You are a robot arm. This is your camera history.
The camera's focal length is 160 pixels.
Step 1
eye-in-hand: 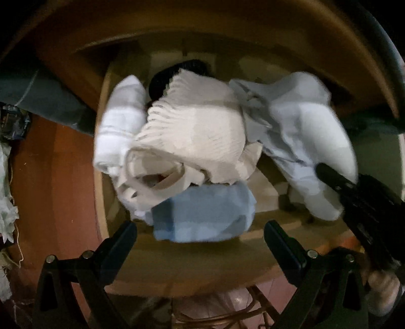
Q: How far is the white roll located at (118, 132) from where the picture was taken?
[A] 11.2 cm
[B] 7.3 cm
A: [A]
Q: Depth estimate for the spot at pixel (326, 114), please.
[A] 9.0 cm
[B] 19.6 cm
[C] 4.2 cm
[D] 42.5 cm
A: [A]
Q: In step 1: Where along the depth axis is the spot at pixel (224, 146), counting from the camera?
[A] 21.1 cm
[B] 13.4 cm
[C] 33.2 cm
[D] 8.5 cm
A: [B]
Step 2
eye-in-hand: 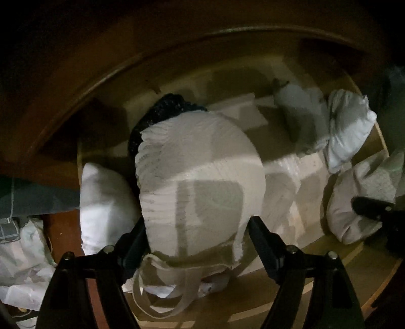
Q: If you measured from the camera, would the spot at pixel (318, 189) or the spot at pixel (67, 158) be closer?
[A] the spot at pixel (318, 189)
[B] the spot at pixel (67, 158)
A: [B]
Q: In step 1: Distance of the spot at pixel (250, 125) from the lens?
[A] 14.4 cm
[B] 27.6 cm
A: [A]
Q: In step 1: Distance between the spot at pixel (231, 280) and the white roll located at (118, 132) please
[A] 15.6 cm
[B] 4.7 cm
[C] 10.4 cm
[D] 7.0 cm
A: [A]
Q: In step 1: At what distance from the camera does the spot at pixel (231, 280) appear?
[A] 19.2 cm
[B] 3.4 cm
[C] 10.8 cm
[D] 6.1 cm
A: [C]
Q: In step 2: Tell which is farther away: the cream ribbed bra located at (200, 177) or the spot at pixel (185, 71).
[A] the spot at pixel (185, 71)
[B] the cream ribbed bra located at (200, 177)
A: [A]
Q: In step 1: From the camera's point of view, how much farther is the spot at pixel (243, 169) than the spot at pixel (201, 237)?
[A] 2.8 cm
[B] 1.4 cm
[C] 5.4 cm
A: [A]
